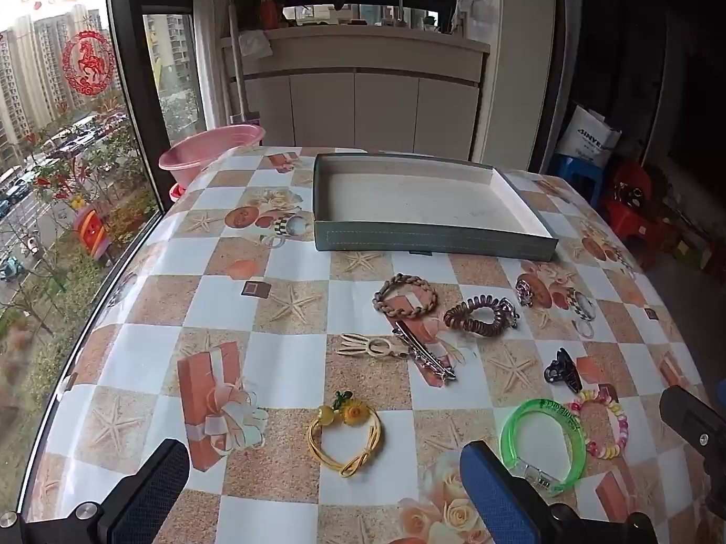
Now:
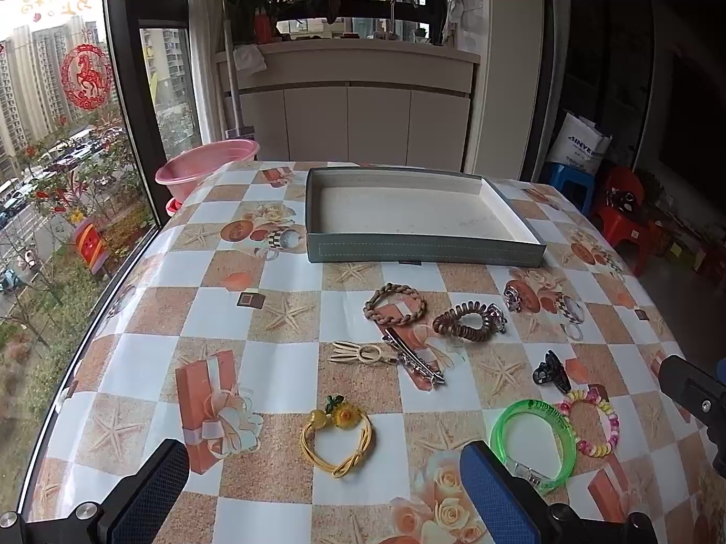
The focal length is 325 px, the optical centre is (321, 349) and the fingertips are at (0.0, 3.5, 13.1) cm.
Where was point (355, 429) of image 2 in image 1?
[364, 426]
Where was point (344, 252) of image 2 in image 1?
[352, 240]
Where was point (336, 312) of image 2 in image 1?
[344, 303]
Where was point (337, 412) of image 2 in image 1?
[345, 409]
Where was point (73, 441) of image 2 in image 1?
[72, 436]
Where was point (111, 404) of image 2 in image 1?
[111, 398]
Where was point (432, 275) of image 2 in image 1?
[443, 266]
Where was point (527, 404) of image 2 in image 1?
[538, 403]
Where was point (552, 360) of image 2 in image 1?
[563, 358]
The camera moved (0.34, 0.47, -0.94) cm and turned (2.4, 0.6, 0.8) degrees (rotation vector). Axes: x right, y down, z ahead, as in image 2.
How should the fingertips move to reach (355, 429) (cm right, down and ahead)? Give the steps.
Match in image 1: (364, 426)
Lens distortion: small
With the camera's turn undone = (364, 426) rotated by (-2.4, -0.6, -0.8) degrees = (362, 440)
Shift in y = 440 - 429 = 11 px
Pixels from centre = 440 - 349 = 91 px
Depth = (focal length * move down - pixels from centre * move ahead) / shift = (325 * 0.47 - 91 * (-0.94)) / 11 = (152.75 - (-85.54)) / 11 = 238.29 / 11 = 21.7 cm
Right of the camera ~ 2.4 cm
Down from the camera ~ 5.5 cm
Offset = (right, down, depth) - fingertips = (2.4, 5.5, 21.7) - (0.0, 3.5, 13.1) = (2.4, 2.0, 8.6) cm
Between the fingers? no
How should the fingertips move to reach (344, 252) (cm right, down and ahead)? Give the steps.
Match in image 1: (352, 240)
Lens distortion: small
With the camera's turn undone = (352, 240) rotated by (-2.4, -0.6, -0.8) degrees = (347, 255)
Shift in x = 347 - 344 = 3 px, too small to triangulate
Depth ~ 33.4 cm
Right of the camera ~ 2.5 cm
Down from the camera ~ -10.3 cm
Offset = (right, down, depth) - fingertips = (2.5, -10.3, 33.4) - (0.0, 3.5, 13.1) = (2.5, -13.8, 20.3) cm
Between the fingers? no
